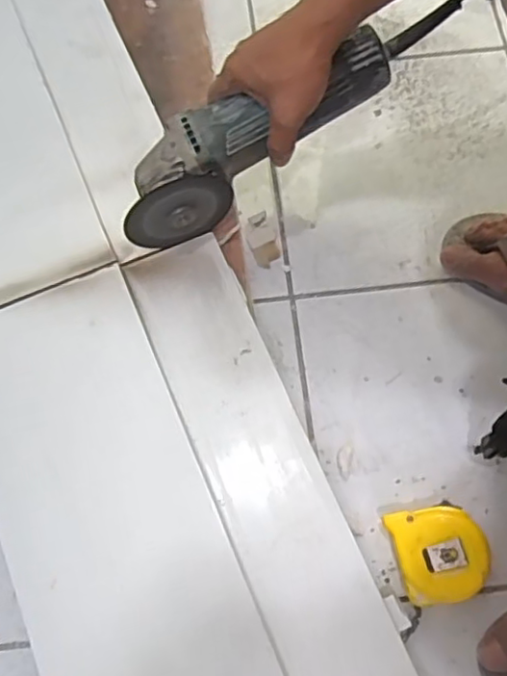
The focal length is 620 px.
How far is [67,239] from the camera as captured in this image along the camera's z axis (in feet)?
1.977

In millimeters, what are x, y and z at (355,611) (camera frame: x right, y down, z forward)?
(83, 222, 492)

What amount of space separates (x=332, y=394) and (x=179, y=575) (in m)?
0.217

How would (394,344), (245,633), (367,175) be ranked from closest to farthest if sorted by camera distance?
(245,633) → (394,344) → (367,175)

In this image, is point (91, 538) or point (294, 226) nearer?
point (91, 538)

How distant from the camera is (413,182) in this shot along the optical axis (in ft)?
2.231

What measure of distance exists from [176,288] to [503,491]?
355mm

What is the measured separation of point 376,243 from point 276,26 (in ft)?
0.766

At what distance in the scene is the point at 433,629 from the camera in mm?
518

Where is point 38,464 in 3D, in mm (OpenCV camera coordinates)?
(-185, 110, 534)

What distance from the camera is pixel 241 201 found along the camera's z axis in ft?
2.221

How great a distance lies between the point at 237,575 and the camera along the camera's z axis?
49.6cm

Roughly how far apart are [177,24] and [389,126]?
0.276 metres

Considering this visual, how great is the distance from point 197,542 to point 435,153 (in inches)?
19.00

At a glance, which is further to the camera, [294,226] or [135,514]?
[294,226]

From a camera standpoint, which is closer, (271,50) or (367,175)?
(271,50)

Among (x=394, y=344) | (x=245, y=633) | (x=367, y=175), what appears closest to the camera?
(x=245, y=633)

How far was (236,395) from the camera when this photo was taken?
1.818 ft

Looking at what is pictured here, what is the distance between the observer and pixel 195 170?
1.777 ft

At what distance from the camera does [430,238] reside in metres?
0.652

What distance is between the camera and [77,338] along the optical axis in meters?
0.568

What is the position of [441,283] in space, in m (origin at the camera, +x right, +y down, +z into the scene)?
(0.191, -0.055, 0.633)

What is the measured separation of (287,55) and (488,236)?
27.6 centimetres
